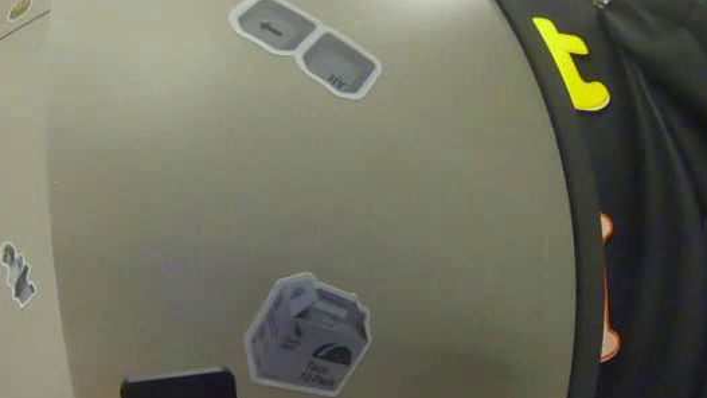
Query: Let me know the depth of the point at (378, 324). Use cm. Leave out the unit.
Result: 14.6
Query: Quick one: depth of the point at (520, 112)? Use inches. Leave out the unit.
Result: 6.8
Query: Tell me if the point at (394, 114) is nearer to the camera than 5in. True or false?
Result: False.
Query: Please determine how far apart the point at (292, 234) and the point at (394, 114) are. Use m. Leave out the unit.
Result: 0.064
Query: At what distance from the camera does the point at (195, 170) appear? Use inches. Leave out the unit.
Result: 5.6
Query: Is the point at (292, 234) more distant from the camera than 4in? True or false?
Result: True.
